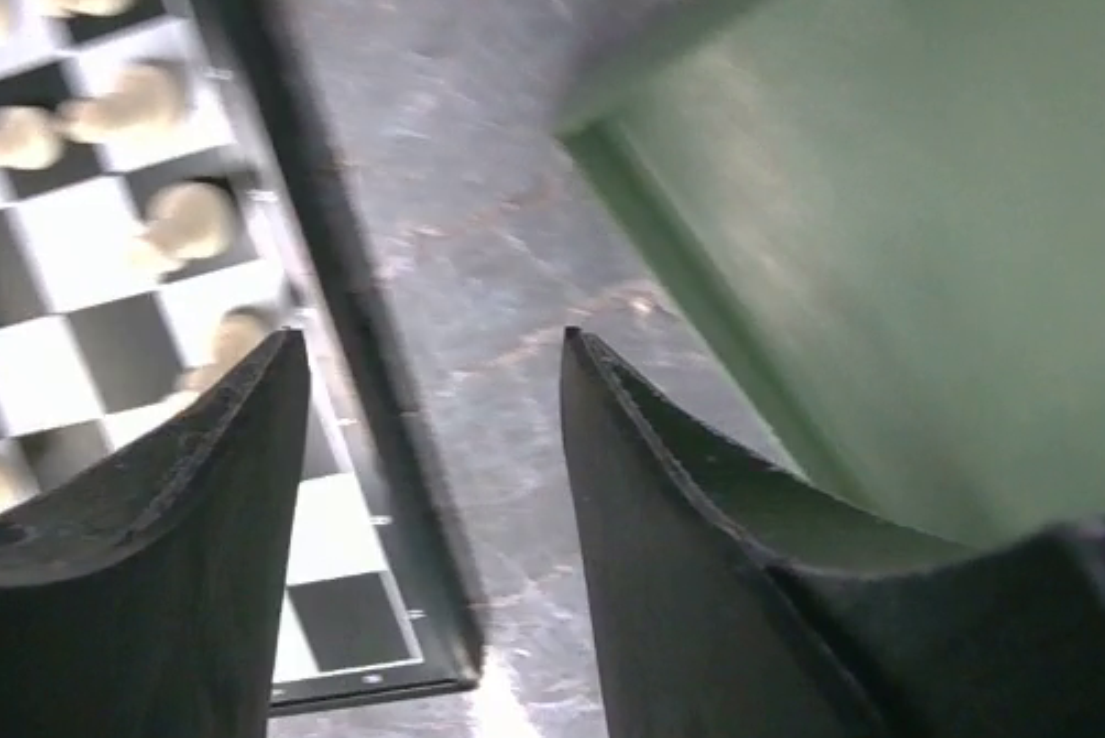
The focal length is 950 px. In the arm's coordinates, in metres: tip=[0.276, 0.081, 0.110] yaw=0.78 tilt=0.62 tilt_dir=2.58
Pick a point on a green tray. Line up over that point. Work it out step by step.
Green tray: at (982, 159)
Where the gripper would land: (496, 203)
Offset right in the picture ≈ 0.116 m
Offset up in the picture ≈ 0.015 m
Picture right, in the arm's axes = (cos(yaw), sin(yaw)) = (cos(0.78), sin(0.78)) = (0.711, 0.703)
Picture up, in the arm's axes = (-sin(yaw), cos(yaw)) = (-0.703, 0.711)
Move = offset right × picture right + offset up × picture up = 0.116 × (0.711, 0.703) + 0.015 × (-0.703, 0.711) = (0.072, 0.092) m
New position = tip + move = (0.276, 0.081) + (0.072, 0.092) = (0.348, 0.173) m
Length of the move = √(0.072² + 0.092²) = 0.117 m
Lined up before moving (within 0.02 m)? 0.117 ≥ 0.02, so no
